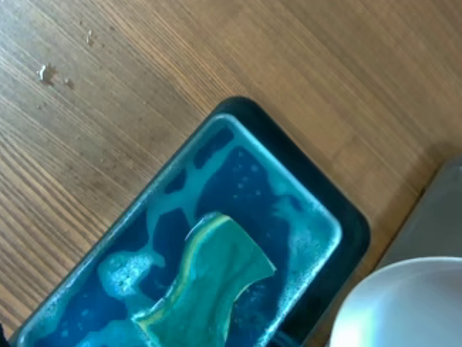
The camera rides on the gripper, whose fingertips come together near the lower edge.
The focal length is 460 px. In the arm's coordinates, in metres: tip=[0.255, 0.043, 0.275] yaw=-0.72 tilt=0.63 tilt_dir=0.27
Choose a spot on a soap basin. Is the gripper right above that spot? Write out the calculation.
Soap basin: at (76, 295)
Going straight down, the gripper lands at: (102, 239)
Gap right in the picture ≈ -0.019 m
Gap up in the picture ≈ -0.042 m
Picture right, in the arm's axes = (cos(yaw), sin(yaw)) = (cos(-0.72), sin(-0.72)) = (0.752, -0.659)
Picture up, in the arm's axes = (-sin(yaw), cos(yaw)) = (0.659, 0.752)
Move = gap right * picture right + gap up * picture up = -0.019 * (0.752, -0.659) + (-0.042) * (0.659, 0.752) = (-0.042, -0.019) m
Goal = tip + move = (0.255, 0.043) + (-0.042, -0.019) = (0.213, 0.024) m
Length of the move = sqrt((-0.042)^2 + (-0.019)^2) = 0.046 m
Lined up (within 0.02 m)? 0.046 >= 0.02, so no
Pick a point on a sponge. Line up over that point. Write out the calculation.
Sponge: at (208, 295)
Going straight down, the gripper lands at: (102, 239)
Gap right in the picture ≈ 0.088 m
Gap up in the picture ≈ -0.048 m
Picture right, in the arm's axes = (cos(yaw), sin(yaw)) = (cos(-0.72), sin(-0.72)) = (0.752, -0.659)
Picture up, in the arm's axes = (-sin(yaw), cos(yaw)) = (0.659, 0.752)
Move = gap right * picture right + gap up * picture up = 0.088 * (0.752, -0.659) + (-0.048) * (0.659, 0.752) = (0.035, -0.094) m
Goal = tip + move = (0.255, 0.043) + (0.035, -0.094) = (0.290, -0.051) m
Length of the move = sqrt(0.035^2 + (-0.094)^2) = 0.100 m
Lined up before moving (within 0.02 m)? 0.100 >= 0.02, so no
